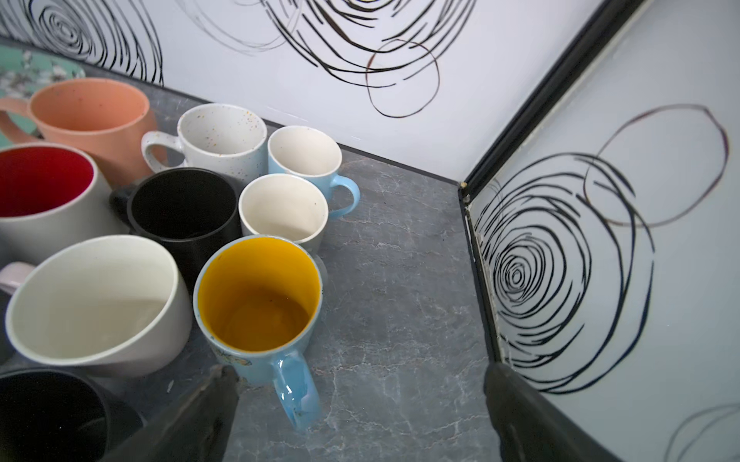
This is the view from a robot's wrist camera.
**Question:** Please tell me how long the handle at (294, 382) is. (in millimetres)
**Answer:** Approximately 49 millimetres

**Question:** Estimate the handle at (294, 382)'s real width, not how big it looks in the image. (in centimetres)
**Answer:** Approximately 2.3 centimetres

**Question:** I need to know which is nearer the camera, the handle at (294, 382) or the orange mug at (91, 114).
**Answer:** The handle

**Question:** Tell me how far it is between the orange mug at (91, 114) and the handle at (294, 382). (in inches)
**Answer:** Approximately 13.9 inches

